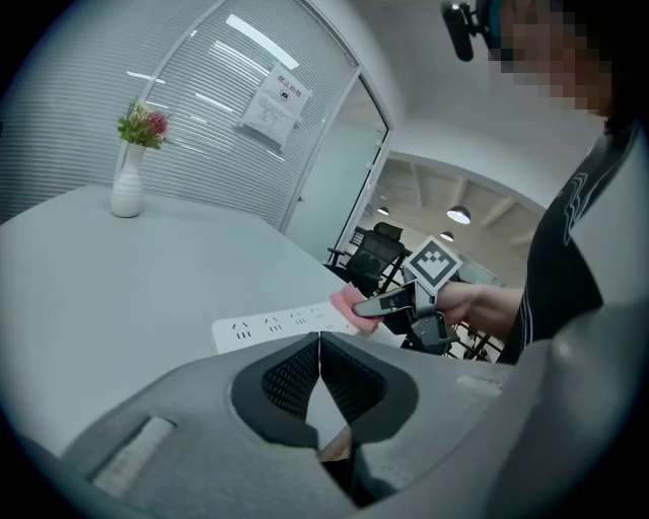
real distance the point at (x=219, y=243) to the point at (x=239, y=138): 76.3 cm
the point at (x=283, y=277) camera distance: 37.9 cm
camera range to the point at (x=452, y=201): 323.0 cm
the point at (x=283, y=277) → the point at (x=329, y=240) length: 166.6 cm
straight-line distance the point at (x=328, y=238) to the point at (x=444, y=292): 183.2 cm
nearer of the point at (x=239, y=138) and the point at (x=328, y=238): the point at (x=239, y=138)
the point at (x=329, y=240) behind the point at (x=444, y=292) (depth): 182.6 cm
